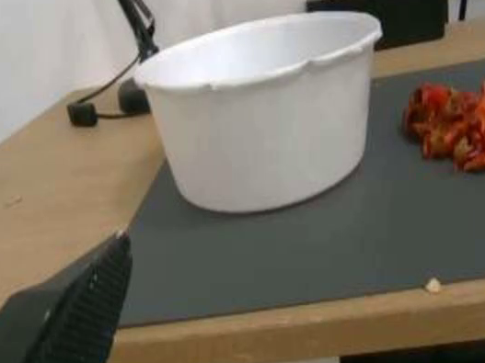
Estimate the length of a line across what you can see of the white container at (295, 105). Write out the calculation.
Real span ≈ 18.6 cm
Opposite edges: (162, 143), (369, 84)
Apparent span = √((369 - 162)² + (143 - 84)²) = 215 px
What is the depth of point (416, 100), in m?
0.482
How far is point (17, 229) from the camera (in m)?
0.465
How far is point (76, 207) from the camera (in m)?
0.473
